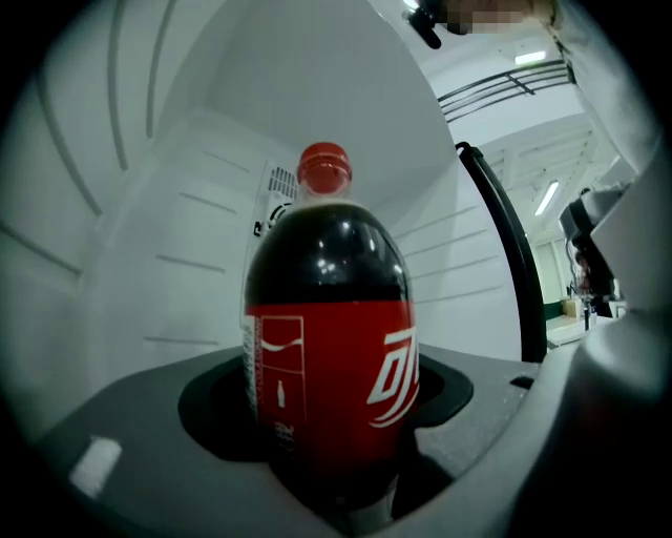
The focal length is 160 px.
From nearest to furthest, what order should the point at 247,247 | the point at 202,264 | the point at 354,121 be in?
the point at 202,264
the point at 247,247
the point at 354,121

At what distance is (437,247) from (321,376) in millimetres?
255

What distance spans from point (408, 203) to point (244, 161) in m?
0.279

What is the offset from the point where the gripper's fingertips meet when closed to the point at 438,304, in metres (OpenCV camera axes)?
(0.149, 0.004, 0.105)

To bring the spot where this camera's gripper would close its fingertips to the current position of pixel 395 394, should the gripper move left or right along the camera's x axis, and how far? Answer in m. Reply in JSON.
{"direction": "right", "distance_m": 0.018}

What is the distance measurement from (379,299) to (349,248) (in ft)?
0.082

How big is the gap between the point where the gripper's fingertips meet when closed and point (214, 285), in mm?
120

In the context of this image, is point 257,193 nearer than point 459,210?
Yes

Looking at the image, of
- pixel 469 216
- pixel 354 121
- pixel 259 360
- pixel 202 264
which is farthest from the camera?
pixel 469 216

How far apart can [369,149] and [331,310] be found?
0.261 metres

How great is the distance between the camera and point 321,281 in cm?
6.4

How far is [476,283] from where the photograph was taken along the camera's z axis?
181mm

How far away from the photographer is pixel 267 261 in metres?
0.071

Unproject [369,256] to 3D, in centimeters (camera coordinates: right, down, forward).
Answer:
(1.4, -0.4, 6.7)

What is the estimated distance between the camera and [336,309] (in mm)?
61

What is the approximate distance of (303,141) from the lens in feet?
0.644

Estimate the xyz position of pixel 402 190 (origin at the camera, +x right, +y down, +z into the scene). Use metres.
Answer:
(0.135, -0.154, 0.289)

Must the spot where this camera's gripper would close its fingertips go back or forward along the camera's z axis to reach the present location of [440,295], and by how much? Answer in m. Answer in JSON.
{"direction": "forward", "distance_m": 0.105}

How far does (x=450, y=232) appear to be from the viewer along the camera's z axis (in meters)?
0.217

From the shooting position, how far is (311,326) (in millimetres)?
59

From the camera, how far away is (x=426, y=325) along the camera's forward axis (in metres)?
0.221

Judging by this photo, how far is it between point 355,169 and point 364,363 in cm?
28.9

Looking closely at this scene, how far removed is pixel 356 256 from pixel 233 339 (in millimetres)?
134

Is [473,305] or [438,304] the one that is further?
[438,304]

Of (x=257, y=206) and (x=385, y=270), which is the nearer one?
(x=385, y=270)

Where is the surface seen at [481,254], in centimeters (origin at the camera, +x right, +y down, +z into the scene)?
(21.0, -1.7, 18.1)

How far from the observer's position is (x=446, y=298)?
0.681 ft
